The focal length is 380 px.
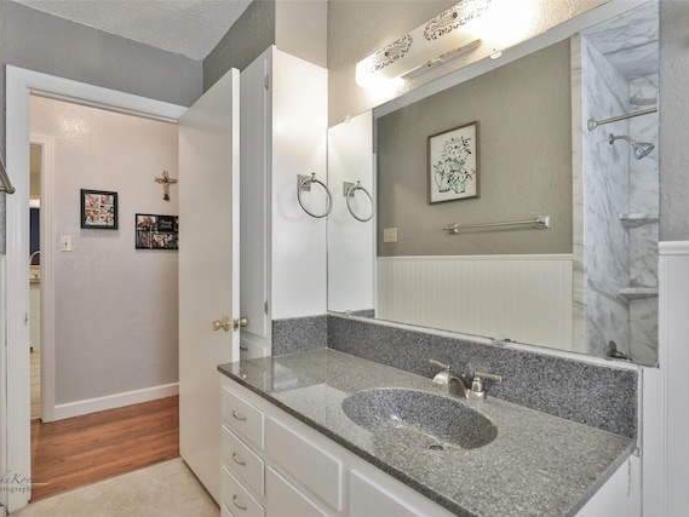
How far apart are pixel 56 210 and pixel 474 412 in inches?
121

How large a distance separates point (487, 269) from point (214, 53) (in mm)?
2003

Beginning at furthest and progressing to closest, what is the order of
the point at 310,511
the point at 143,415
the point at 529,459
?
1. the point at 143,415
2. the point at 310,511
3. the point at 529,459

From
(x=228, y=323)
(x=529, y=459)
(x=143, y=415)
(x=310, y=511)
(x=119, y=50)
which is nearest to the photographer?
(x=529, y=459)

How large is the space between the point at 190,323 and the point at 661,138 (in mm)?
2015

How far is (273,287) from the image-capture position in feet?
5.39

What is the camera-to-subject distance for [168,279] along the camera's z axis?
3216mm

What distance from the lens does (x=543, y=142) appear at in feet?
3.67

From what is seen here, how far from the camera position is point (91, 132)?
2.85 metres

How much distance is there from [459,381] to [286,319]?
31.2 inches

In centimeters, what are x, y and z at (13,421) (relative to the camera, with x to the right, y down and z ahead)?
(-159, 78, 177)

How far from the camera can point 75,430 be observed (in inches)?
102

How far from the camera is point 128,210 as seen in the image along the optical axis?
3.02m

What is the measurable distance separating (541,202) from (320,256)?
984 millimetres

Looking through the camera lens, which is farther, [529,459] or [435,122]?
[435,122]

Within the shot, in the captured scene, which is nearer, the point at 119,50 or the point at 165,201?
the point at 119,50

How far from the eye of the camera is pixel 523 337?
1.13m

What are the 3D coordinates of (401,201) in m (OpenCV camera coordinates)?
(0.23, -0.23, 1.56)

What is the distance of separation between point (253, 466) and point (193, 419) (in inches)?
35.8

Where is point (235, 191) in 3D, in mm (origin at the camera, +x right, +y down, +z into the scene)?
(-462, -282, 1584)

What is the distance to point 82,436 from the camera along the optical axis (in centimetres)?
250

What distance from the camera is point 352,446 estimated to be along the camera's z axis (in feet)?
2.86

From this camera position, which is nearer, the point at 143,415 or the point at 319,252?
the point at 319,252
